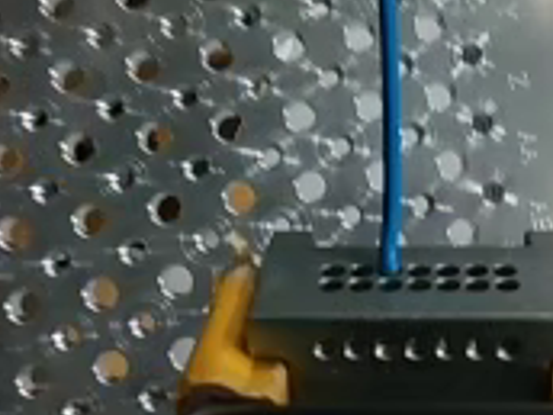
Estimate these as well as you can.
In camera coordinates, the spot at pixel (329, 349) has a depth of 11.8 centimetres.
The depth at the spot at pixel (348, 72) is 26.9 centimetres.
The camera sees the spot at pixel (126, 1) at a depth of 27.6 centimetres.
Going straight from the spot at pixel (348, 72) to the spot at pixel (197, 181) covers 5.2 centimetres.
The camera is separated from the spot at pixel (197, 181) by 27.0 centimetres.
In camera coordinates, the spot at pixel (143, 394) has a depth of 27.0 centimetres.
